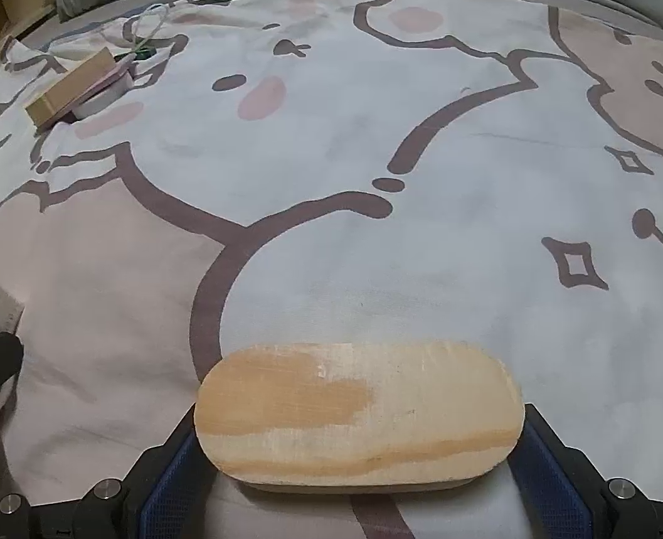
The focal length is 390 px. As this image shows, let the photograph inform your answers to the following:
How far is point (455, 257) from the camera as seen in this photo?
0.458ft

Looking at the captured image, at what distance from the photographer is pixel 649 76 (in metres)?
0.24

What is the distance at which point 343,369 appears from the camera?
97 mm

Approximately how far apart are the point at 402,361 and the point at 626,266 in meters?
0.12

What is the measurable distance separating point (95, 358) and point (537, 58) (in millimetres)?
343

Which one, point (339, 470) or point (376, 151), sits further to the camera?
point (376, 151)

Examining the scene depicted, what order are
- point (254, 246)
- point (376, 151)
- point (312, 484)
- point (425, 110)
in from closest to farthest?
point (312, 484)
point (254, 246)
point (376, 151)
point (425, 110)

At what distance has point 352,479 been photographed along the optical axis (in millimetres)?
81

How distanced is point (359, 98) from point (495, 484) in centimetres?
20.2

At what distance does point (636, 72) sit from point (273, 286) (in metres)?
0.38

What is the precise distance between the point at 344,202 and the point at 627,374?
131 mm

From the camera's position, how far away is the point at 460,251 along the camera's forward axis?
5.55 inches

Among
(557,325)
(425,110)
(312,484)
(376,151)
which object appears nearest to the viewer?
(312,484)

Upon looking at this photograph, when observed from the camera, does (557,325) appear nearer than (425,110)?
Yes

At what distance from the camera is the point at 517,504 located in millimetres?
87

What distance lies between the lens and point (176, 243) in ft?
0.51

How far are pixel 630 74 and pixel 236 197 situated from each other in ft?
1.16

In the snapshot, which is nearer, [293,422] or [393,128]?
[293,422]

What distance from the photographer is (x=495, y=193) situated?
15.8 cm

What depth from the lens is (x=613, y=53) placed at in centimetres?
25.7

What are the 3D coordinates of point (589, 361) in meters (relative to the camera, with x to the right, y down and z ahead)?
(0.089, 0.031, 0.110)

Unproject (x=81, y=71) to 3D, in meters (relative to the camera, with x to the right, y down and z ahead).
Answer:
(-0.214, -0.172, 0.247)

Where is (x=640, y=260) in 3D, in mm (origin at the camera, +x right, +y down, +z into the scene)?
(137, -7, 133)
